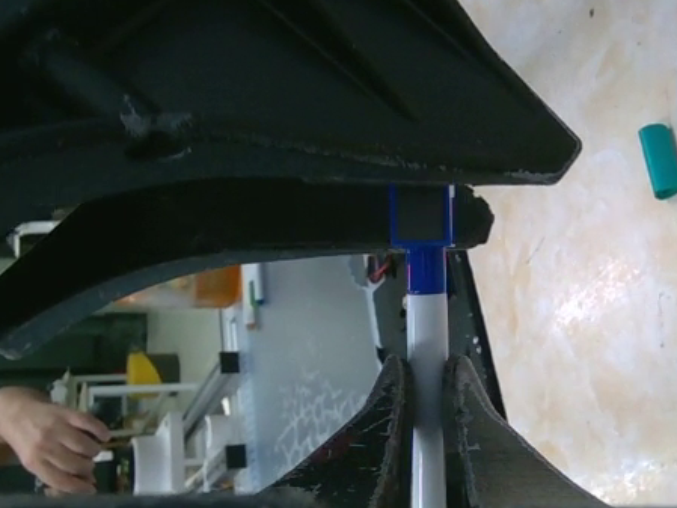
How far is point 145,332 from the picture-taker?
16.753 feet

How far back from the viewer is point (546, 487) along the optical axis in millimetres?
73

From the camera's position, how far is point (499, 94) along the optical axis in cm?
12.9

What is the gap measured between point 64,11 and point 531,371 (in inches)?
11.33

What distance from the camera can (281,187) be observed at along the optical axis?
0.162 metres

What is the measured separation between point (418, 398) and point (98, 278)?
0.075 metres

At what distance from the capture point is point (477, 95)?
5.01 inches

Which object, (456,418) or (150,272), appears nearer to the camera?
(456,418)

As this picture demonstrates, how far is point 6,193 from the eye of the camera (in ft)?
0.326

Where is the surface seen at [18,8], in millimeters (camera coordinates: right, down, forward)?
(-43, -34, 100)

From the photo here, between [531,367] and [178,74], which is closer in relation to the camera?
[178,74]

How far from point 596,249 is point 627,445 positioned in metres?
0.091

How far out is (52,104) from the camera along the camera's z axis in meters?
0.106

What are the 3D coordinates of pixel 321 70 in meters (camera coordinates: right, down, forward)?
(-0.002, -0.033, 0.122)

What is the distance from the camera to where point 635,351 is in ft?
0.876

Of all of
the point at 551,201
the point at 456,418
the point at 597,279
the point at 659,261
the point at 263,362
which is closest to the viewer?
the point at 456,418

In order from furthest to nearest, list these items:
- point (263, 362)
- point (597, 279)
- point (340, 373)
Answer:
point (263, 362) → point (340, 373) → point (597, 279)

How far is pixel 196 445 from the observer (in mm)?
1012

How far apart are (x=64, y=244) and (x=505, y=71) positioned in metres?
0.101

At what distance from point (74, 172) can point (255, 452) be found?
71.2cm

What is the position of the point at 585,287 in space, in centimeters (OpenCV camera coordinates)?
(11.9, 1.6, 29.9)

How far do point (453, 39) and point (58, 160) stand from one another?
0.075 meters

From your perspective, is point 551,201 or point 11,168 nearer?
point 11,168
